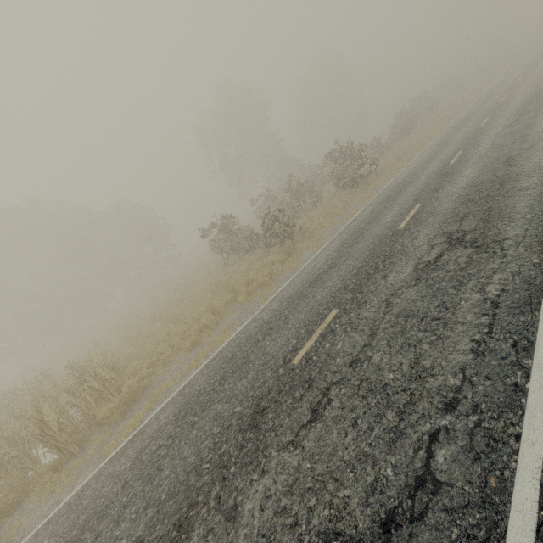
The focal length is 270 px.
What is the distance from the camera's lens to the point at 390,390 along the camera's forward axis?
3957 mm

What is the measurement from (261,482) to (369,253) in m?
6.60

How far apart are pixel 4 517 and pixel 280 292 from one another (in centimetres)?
966

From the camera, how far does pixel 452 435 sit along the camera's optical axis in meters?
3.09

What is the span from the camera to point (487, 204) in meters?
7.19

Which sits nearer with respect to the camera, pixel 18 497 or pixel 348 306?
pixel 348 306

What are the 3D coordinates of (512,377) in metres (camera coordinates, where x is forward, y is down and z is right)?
(3.31, 1.29, 2.93)

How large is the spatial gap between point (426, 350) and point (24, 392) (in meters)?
19.8

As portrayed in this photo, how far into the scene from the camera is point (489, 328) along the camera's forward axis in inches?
158

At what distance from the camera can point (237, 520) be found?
348cm

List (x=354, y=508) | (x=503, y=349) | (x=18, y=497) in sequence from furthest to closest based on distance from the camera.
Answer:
(x=18, y=497) → (x=503, y=349) → (x=354, y=508)

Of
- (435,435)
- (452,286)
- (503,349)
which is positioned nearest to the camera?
(435,435)

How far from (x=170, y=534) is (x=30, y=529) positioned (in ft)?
16.5

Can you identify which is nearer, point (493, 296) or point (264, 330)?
point (493, 296)

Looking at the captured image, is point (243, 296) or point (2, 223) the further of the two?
point (2, 223)

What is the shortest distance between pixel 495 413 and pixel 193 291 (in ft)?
58.0

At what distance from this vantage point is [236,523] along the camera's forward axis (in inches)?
136

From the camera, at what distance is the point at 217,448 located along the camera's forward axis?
4742 mm

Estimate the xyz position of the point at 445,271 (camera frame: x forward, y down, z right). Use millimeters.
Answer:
(5645, 9, 3625)

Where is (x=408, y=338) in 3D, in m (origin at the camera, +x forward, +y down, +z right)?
(4.63, 1.14, 2.34)

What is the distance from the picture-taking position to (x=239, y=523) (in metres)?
3.44
